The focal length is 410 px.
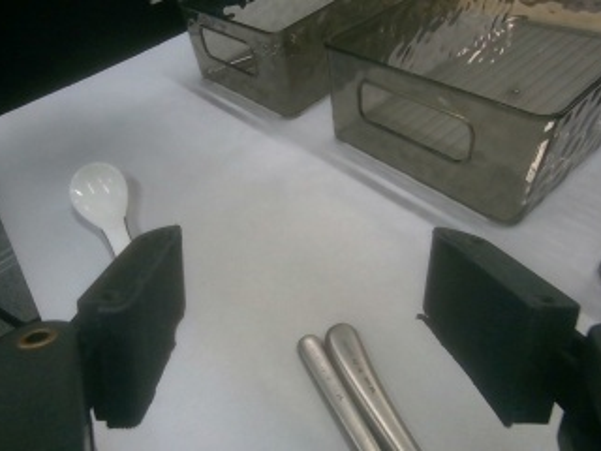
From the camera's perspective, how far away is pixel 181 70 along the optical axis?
44.8 centimetres

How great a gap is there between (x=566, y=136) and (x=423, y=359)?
0.135 m

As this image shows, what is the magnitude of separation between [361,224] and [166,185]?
0.158 meters

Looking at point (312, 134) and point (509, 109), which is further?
point (312, 134)

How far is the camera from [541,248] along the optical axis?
239 millimetres

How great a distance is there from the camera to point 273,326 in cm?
22.3

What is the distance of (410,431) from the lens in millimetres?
183

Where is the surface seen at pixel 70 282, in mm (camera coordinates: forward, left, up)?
(261, 154, -38)

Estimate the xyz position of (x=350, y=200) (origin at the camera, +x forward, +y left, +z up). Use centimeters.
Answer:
(28.2, -3.3, 1.7)

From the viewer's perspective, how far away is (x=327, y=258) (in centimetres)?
25.1

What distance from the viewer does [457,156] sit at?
24.5 centimetres

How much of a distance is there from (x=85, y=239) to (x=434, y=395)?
24.8 centimetres

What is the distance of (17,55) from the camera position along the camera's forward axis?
0.970 m

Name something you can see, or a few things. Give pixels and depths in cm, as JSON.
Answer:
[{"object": "spoon", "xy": [100, 192], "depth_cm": 30.0}]

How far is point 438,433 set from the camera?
0.180 m

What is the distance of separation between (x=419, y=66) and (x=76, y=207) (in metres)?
0.306

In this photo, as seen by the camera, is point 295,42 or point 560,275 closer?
point 560,275

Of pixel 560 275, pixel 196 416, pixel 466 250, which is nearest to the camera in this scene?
pixel 466 250
